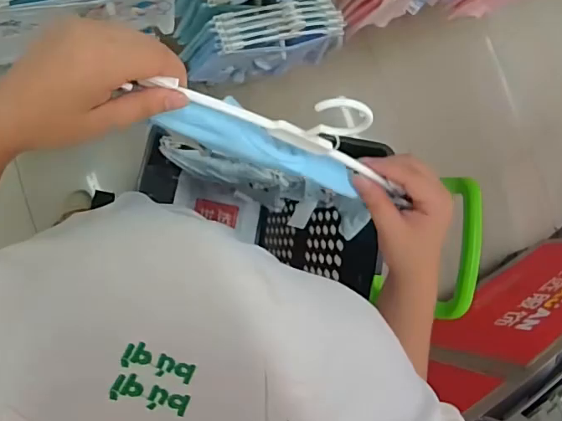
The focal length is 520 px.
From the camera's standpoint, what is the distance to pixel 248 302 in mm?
278

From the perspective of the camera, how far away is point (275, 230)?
1.382m

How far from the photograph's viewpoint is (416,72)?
1.792m

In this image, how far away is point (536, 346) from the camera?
112.5 centimetres

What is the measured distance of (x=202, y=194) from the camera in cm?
145.7

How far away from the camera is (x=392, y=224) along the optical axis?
1.334ft

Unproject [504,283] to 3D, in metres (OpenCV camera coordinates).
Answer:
(0.778, 0.290, 1.679)

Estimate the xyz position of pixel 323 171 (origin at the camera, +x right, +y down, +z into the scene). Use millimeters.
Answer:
(32, -30, 391)

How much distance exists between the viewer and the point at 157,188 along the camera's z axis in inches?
55.71

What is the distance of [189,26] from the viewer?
101.8 cm

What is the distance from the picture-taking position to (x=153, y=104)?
0.289 meters
